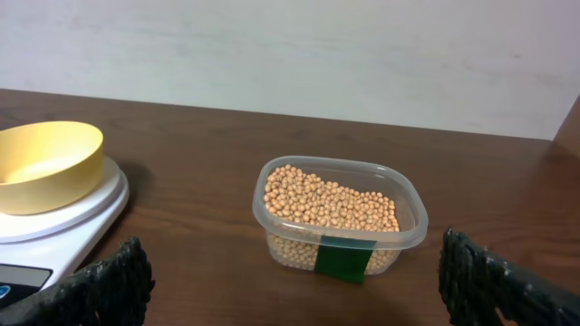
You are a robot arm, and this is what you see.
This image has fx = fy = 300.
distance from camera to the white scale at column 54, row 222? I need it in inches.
10.5 in
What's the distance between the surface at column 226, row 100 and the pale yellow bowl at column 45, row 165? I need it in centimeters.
34.4 cm
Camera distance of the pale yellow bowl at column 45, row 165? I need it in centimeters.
32.3 cm
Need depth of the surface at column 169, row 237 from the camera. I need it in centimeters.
31.2 cm
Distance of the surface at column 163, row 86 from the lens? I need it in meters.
0.594 m
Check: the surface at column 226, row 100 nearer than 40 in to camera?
Yep
